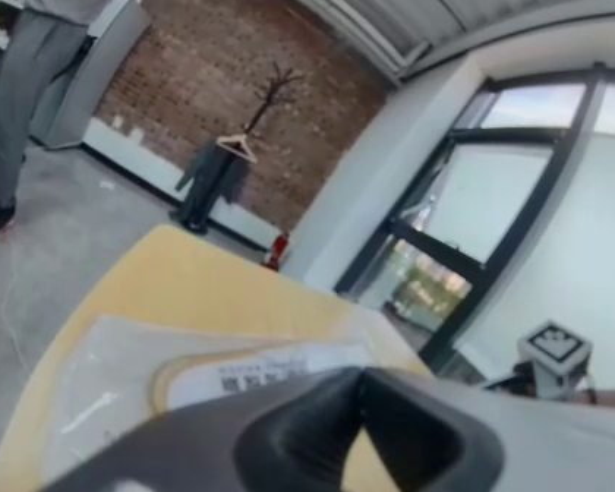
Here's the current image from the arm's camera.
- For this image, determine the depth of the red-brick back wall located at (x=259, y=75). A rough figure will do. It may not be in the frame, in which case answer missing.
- 200 cm.
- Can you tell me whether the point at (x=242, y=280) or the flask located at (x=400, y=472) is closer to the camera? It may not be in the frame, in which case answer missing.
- missing
